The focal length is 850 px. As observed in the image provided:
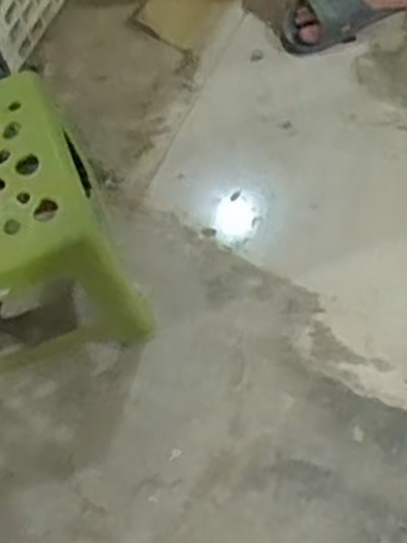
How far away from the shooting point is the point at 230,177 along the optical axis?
1257mm

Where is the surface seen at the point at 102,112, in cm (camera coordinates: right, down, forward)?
(-15.6, -24.6, 132.7)

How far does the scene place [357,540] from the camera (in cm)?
108.4

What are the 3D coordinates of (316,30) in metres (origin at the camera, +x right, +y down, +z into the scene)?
(0.176, -0.374, 1.328)

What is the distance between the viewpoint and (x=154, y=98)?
4.360ft

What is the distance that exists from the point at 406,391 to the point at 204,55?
0.60m

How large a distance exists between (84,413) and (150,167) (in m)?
0.38

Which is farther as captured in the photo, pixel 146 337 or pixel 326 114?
pixel 326 114

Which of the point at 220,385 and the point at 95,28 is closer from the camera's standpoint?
the point at 220,385

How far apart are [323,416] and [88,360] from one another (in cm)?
32.8

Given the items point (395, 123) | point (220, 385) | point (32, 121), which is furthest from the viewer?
point (395, 123)

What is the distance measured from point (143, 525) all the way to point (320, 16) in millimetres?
799

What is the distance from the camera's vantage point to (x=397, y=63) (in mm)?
1323

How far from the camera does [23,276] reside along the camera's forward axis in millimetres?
948

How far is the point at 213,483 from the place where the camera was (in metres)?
1.10

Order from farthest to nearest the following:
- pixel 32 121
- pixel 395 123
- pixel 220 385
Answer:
pixel 395 123, pixel 220 385, pixel 32 121

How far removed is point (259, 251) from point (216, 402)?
0.741 feet

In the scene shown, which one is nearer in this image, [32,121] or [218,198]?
[32,121]

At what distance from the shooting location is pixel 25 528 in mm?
1106

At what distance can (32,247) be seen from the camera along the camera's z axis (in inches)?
36.69

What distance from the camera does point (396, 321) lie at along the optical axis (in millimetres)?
1175

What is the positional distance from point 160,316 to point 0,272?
1.002 ft

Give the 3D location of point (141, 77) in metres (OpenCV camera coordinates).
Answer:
(-0.096, -0.303, 1.340)
